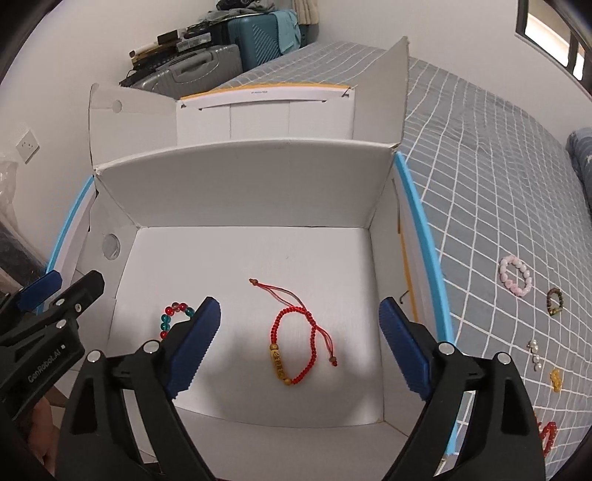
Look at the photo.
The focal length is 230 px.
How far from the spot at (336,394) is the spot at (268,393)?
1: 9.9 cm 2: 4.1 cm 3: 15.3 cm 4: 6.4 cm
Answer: 4: 6.4 cm
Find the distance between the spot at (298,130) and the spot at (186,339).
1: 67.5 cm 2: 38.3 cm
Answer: 2: 38.3 cm
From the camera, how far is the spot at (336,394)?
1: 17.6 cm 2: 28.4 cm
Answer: 1: 17.6 cm
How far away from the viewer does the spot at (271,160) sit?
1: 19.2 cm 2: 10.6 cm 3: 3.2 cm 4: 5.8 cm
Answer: 1: 19.2 cm
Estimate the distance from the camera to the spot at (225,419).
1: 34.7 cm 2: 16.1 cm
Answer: 2: 16.1 cm
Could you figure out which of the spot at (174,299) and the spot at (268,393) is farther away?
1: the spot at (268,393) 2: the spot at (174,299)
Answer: 2: the spot at (174,299)
